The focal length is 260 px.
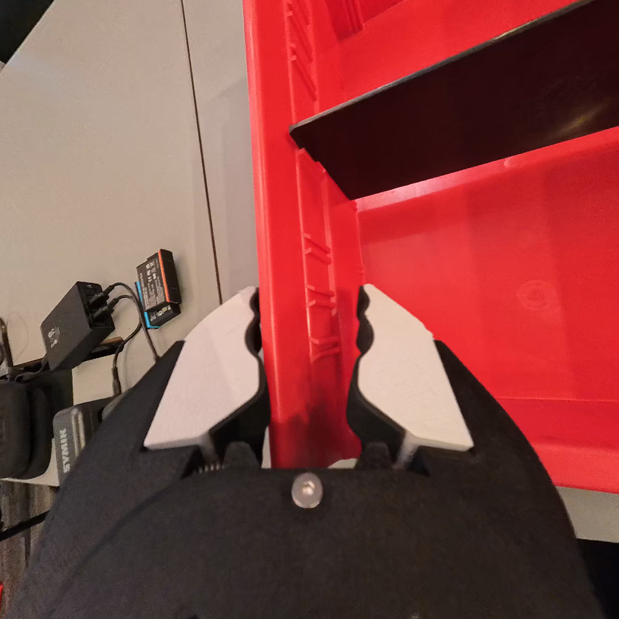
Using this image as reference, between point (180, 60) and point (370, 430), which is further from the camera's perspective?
point (180, 60)

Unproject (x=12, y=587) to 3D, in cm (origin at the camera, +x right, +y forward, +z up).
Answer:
(-202.4, 177.1, -189.4)

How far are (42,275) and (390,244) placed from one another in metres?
0.51

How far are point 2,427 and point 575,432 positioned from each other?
584mm

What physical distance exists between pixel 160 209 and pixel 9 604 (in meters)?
3.19

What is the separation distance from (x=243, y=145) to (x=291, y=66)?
133 mm

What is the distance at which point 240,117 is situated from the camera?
0.24m

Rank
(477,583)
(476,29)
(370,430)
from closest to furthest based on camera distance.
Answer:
(477,583)
(370,430)
(476,29)

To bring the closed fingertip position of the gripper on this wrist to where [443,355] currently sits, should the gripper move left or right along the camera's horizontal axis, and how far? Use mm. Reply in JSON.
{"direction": "right", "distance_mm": 43}

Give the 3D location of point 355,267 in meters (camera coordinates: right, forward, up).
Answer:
(0.029, 0.165, 0.027)

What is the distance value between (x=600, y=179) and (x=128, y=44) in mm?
494

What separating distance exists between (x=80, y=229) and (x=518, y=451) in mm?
487

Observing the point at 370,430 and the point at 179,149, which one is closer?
the point at 370,430

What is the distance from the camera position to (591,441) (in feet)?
0.33

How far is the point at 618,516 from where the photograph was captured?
0.406 feet

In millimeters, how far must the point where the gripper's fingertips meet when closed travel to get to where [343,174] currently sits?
65

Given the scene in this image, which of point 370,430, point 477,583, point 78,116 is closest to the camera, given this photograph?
point 477,583

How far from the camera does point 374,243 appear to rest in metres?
0.17

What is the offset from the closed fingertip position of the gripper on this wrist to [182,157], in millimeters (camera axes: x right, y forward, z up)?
(-136, 134, 152)

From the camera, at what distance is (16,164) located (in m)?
0.44

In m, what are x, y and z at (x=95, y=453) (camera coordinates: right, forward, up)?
(-0.048, 0.058, -0.032)

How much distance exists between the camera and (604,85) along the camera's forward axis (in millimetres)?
95

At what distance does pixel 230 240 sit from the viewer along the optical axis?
240mm

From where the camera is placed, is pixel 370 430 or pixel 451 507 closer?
pixel 451 507

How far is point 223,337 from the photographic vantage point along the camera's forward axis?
92mm

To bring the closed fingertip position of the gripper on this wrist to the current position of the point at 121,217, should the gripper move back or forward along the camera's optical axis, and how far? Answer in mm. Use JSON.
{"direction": "forward", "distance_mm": 176}

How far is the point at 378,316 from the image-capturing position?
0.335ft
